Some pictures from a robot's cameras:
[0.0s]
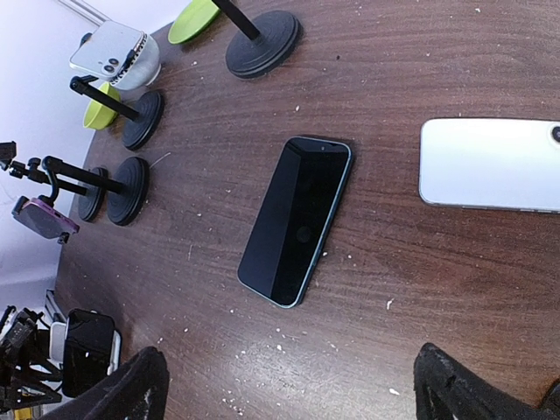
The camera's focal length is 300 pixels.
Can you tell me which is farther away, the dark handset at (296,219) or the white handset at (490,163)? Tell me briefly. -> The dark handset, by depth.
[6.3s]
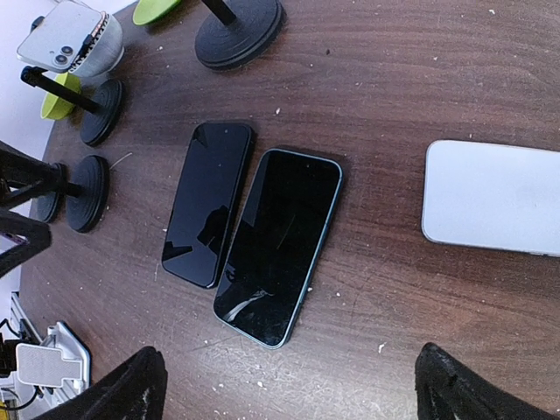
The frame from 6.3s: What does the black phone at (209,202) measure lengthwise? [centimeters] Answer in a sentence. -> My estimate is 14.8 cm.
